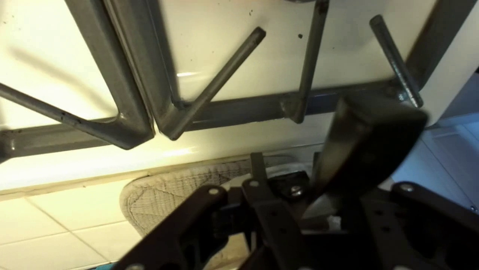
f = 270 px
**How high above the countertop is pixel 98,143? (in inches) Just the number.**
0.0

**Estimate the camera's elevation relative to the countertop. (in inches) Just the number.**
6.2

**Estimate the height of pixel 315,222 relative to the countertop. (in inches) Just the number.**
4.3

